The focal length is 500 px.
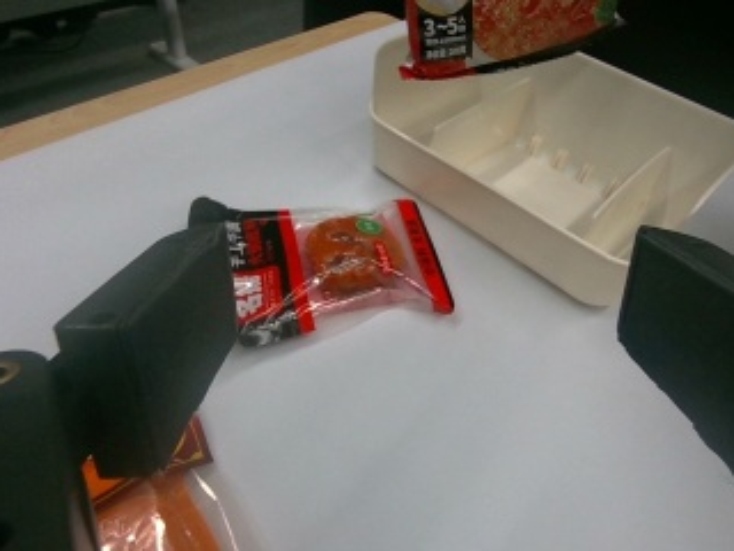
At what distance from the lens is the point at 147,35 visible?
197.7 cm

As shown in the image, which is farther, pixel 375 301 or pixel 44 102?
pixel 44 102

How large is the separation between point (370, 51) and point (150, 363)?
54.3 centimetres

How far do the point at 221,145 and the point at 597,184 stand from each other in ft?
1.006

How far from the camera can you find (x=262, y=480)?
0.230 metres

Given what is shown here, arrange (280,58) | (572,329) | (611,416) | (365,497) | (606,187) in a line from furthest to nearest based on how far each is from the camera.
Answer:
1. (280,58)
2. (606,187)
3. (572,329)
4. (611,416)
5. (365,497)

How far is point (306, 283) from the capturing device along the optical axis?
28.6 centimetres

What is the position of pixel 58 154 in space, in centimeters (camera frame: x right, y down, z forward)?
(-22.9, -9.0, 38.1)

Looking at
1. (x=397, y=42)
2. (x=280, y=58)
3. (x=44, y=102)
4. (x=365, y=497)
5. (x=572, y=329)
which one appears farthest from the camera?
(x=44, y=102)

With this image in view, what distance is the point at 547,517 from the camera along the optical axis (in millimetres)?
226

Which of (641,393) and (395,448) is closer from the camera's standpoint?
(395,448)

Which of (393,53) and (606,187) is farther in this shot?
(606,187)

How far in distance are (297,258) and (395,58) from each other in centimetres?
17.0

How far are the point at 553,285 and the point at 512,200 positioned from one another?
0.069 metres

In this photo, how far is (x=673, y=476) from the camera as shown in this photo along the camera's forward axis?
0.243 m

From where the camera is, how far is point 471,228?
1.137 ft

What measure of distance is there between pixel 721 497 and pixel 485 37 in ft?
0.947

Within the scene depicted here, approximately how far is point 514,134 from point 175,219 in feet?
0.934

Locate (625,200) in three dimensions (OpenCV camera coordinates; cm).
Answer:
(17.4, -5.0, 32.3)

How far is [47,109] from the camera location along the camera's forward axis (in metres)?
1.586

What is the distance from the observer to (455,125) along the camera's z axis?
35.2cm

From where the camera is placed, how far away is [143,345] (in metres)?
0.069

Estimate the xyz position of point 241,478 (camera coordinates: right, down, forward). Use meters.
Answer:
(-0.057, 0.093, 0.231)
